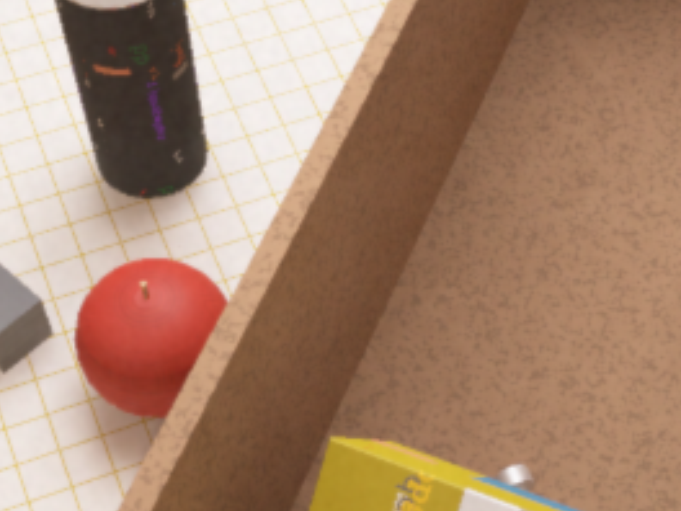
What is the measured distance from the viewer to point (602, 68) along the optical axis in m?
0.757

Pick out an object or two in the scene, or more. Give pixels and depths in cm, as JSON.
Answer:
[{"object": "can", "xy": [130, 50], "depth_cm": 63.2}]

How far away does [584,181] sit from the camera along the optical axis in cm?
71.7

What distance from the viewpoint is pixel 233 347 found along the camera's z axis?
474 millimetres

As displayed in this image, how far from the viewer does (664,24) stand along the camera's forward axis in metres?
0.773

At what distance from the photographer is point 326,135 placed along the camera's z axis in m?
0.521

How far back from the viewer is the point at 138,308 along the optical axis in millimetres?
611
